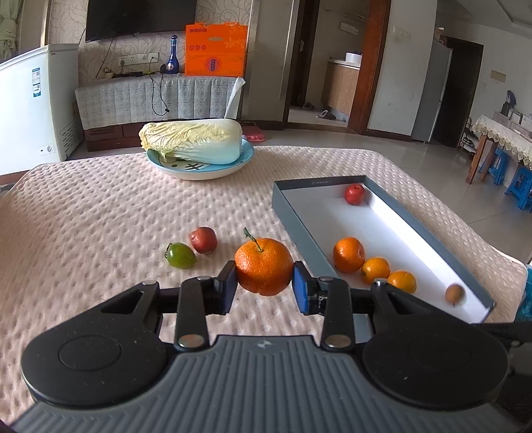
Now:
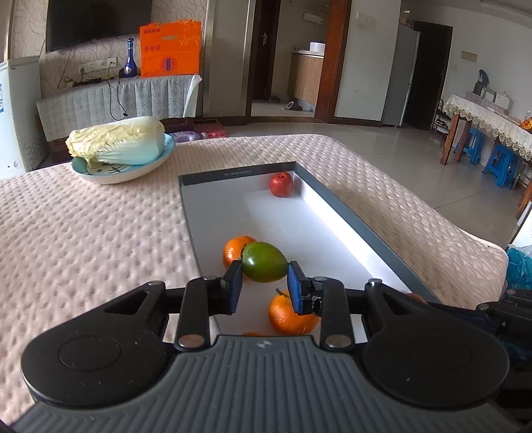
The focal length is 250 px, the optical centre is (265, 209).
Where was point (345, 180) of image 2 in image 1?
[401, 196]
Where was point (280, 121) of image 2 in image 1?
[315, 129]
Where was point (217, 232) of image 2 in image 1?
[311, 234]
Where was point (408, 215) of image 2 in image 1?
[451, 230]
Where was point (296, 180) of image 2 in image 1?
[366, 191]
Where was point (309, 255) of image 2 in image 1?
[386, 258]
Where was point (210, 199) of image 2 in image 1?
[298, 204]
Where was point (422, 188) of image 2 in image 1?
[448, 205]
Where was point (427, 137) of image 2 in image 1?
[454, 155]
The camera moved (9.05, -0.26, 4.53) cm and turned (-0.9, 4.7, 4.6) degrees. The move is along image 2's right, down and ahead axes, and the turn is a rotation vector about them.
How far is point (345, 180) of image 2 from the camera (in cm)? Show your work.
Match in image 1: (401, 196)
Lens distortion: too large to triangulate
Depth ≈ 42.5 cm
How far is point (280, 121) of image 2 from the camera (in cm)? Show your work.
Match in image 1: (315, 129)
Lens distortion: small
Corrected for the turn = (315, 129) rotated by (0.9, -4.7, -4.6) degrees = (288, 123)
Shift in x = 288 − 280 = 8 px, too small to triangulate
Depth ≈ 247.6 cm
